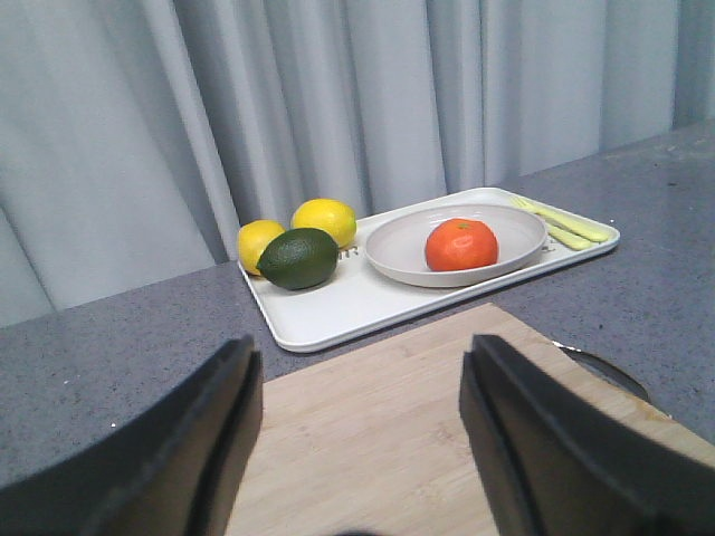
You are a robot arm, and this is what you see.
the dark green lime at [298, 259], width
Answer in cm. 8 centimetres.
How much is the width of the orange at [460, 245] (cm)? 7 centimetres.
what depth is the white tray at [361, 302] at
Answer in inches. 21 inches.
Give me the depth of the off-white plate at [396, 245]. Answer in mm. 660 millimetres.
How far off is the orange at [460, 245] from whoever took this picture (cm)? 51 centimetres.
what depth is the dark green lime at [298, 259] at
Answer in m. 0.56 metres.
